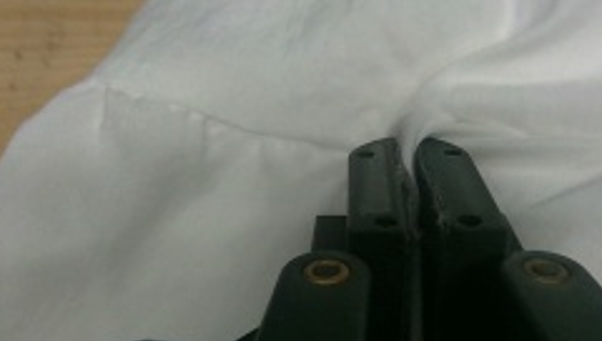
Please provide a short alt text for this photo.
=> A dark robotic gripper holds a piece of white fabric above a wooden surface.
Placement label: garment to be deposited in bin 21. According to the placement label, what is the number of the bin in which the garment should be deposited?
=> Bin 21
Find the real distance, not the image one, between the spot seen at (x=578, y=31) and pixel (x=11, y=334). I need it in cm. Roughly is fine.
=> 13
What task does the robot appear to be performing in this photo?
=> Gripping or handling fabric
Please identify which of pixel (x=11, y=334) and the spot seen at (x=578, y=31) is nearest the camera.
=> pixel (x=11, y=334)
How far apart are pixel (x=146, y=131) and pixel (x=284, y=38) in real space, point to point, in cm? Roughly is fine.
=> 4
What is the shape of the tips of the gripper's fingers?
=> The tips of the gripper's fingers are rounded.
